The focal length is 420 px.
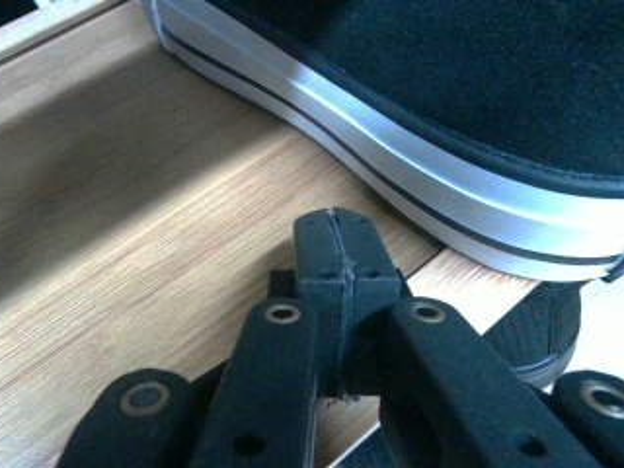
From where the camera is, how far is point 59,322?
115mm

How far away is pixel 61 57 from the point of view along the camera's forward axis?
17.6 cm

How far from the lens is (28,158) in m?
0.15

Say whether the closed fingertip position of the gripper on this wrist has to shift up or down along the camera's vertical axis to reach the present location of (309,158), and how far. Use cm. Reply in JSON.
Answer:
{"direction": "up", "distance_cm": 3.2}

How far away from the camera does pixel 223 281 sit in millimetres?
117

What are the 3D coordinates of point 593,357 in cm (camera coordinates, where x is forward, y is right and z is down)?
(27.3, 17.6, 7.8)

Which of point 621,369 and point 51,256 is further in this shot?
point 621,369

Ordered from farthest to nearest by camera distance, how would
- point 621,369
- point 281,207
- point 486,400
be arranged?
point 621,369 → point 281,207 → point 486,400

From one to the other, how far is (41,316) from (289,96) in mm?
101

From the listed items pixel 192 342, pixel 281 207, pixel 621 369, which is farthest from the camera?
pixel 621 369

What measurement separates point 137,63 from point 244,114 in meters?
0.06

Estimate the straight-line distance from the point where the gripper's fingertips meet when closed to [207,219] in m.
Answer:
0.04

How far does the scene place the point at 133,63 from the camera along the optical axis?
0.561 ft

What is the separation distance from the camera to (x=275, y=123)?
149 mm

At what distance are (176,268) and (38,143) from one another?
0.08 metres

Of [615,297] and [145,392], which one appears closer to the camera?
[145,392]

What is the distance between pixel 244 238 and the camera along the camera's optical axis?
0.12 metres

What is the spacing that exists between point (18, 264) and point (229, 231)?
0.07 m

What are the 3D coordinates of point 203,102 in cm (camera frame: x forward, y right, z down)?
(15.7, -4.1, -5.0)

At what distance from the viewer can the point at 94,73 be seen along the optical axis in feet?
0.56

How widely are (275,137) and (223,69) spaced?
0.04m

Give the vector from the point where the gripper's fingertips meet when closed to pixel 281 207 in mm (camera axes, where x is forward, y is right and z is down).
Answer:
(16, -13, -16)

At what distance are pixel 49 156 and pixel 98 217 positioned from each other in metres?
0.04

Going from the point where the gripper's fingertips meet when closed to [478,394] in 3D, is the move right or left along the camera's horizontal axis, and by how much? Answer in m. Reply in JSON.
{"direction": "right", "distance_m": 0.018}

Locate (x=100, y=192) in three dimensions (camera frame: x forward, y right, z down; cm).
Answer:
(13.9, -7.1, -1.4)

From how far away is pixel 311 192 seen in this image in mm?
133

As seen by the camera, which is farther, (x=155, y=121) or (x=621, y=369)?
(x=621, y=369)
